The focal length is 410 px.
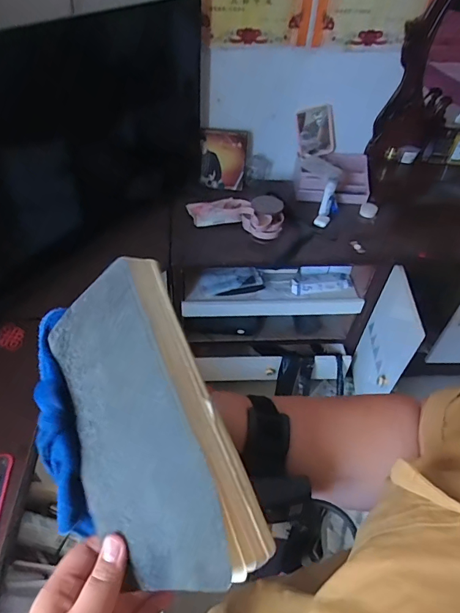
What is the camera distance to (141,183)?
1.660 m

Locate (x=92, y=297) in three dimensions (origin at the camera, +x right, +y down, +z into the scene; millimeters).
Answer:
(-100, -6, 298)

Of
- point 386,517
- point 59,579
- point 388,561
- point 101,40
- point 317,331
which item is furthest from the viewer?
point 317,331

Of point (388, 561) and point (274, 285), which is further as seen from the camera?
point (274, 285)

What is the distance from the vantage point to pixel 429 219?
1582 mm

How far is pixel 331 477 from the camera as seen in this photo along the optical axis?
34.5 cm

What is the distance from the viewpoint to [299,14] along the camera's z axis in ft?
3.889

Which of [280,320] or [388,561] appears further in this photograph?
[280,320]

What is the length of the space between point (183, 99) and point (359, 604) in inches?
55.79

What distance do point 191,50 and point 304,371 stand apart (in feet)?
3.646

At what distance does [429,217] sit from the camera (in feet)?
5.178

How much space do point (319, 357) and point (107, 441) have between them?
1.297 meters

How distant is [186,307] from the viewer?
4.495 ft

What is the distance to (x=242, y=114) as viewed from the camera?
4.632 ft

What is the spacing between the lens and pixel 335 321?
149.1cm

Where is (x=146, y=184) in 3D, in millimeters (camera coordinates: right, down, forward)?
(-335, -489, 1654)

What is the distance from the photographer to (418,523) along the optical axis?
0.700 ft

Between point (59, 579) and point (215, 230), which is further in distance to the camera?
point (215, 230)

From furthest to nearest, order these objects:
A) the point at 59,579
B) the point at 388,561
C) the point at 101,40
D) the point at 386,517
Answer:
the point at 101,40 → the point at 59,579 → the point at 386,517 → the point at 388,561

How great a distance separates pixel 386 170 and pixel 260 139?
466 mm

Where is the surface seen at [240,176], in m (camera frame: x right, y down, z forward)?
(0.037, -0.463, 1.480)

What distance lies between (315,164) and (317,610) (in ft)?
4.689

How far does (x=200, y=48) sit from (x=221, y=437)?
1244 millimetres
